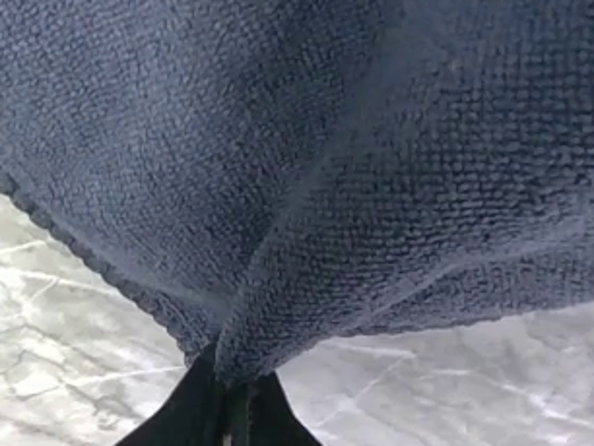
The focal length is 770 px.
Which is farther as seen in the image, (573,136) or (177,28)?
(177,28)

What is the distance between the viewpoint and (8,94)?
0.115m

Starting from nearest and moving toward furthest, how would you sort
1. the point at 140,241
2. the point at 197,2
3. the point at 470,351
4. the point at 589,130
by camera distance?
the point at 589,130
the point at 197,2
the point at 140,241
the point at 470,351

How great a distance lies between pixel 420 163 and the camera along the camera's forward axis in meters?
0.093

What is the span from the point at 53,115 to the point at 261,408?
5.5 centimetres

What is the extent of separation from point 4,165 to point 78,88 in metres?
0.020

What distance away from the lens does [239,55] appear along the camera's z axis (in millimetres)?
113

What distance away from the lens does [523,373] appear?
172 mm

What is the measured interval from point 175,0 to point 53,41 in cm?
1.9

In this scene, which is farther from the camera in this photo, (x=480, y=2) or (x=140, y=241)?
(x=140, y=241)

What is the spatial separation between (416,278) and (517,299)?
1.20 inches

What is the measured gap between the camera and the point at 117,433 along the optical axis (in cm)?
18.1

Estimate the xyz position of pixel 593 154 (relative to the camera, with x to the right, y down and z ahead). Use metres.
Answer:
(0.032, -0.007, 0.085)

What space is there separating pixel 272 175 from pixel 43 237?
4.7cm

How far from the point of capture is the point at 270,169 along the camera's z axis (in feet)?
0.397

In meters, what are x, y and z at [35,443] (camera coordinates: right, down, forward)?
(-0.064, 0.054, 0.182)

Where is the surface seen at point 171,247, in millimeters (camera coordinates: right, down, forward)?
(-21, 4, 130)

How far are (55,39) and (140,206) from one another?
0.030 metres

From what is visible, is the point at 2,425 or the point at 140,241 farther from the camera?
the point at 2,425

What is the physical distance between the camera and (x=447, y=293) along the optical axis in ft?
0.413

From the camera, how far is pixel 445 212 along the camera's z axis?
0.093 meters

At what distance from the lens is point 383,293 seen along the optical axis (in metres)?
0.104

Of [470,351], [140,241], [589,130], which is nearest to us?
[589,130]
